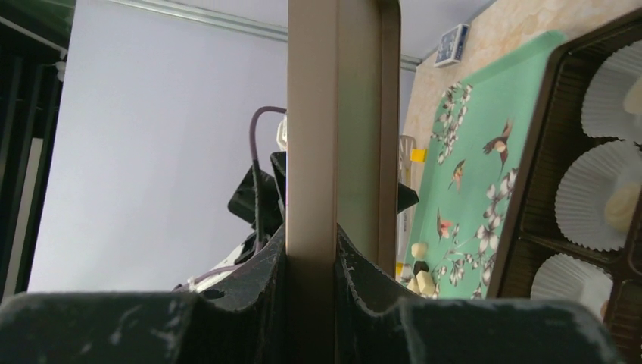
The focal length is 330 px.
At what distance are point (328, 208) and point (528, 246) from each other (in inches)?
9.93

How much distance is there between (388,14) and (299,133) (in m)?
0.175

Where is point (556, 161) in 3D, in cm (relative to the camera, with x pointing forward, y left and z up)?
(27.3, -19.8, 1.9)

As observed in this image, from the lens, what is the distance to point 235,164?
90.2 centimetres

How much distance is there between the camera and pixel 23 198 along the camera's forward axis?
2.074 metres

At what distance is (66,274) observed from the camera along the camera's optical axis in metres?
0.898

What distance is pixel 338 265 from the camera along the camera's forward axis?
0.102 metres

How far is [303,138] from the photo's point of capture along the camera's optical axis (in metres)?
0.102

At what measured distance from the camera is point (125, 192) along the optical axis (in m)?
0.890

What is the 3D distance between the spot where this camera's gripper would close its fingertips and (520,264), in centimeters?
22.7

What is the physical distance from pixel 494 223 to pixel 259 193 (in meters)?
0.292

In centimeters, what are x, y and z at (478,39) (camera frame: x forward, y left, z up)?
(54.1, -26.2, 24.2)

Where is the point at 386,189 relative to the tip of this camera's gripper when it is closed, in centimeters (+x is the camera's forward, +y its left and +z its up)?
(9.3, -5.2, 1.6)

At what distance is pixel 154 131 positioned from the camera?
882 millimetres

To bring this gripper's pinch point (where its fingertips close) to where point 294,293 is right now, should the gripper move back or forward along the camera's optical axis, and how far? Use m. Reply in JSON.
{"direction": "back", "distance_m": 0.044}

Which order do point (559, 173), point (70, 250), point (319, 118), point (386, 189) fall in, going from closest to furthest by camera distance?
point (319, 118), point (386, 189), point (559, 173), point (70, 250)

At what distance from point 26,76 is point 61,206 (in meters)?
1.644

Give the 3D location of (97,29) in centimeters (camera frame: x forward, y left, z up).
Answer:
(85.1, 59.0, 40.8)

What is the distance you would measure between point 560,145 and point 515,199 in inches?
2.19

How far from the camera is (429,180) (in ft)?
2.007

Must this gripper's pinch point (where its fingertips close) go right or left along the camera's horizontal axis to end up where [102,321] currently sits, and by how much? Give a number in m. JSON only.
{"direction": "left", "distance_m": 0.022}

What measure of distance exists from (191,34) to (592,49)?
88.1 centimetres

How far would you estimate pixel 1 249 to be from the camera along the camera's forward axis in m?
1.990

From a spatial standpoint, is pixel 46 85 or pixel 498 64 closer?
pixel 498 64

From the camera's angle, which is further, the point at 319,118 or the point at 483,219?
the point at 483,219

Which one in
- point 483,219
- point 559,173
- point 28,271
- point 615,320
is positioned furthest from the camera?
point 28,271

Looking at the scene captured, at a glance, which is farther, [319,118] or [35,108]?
[35,108]
